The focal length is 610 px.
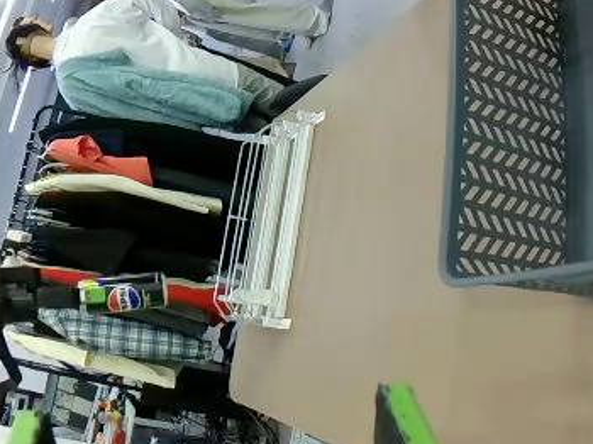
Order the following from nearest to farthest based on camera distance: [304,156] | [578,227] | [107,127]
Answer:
[578,227] < [304,156] < [107,127]

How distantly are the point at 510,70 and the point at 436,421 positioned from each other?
33.0 cm

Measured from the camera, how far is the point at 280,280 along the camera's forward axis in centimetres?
101.9

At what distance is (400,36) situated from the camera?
839 mm

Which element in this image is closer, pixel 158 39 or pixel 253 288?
pixel 253 288

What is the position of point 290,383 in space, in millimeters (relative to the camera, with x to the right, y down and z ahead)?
(-6, 240, 891)

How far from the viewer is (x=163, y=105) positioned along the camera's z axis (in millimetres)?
2296

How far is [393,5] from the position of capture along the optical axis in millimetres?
2883

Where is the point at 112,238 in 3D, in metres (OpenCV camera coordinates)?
(-0.590, 0.054, 1.914)

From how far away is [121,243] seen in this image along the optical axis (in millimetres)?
1920

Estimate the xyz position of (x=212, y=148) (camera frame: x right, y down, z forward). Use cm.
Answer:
(-31.6, -27.9, 229.9)

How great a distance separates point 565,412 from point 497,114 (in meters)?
0.235

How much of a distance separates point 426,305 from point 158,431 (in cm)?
310.5

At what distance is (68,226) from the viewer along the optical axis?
1884 mm

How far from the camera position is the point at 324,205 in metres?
0.950

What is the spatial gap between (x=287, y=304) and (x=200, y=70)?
1.540 meters

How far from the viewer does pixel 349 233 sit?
0.846m

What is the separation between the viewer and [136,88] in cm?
223.5

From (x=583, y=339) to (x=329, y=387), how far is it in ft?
1.365

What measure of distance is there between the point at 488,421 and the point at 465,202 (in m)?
0.205

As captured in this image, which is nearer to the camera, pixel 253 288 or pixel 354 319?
pixel 354 319

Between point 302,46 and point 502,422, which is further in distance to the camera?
point 302,46

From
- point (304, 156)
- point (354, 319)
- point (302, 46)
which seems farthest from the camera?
point (302, 46)
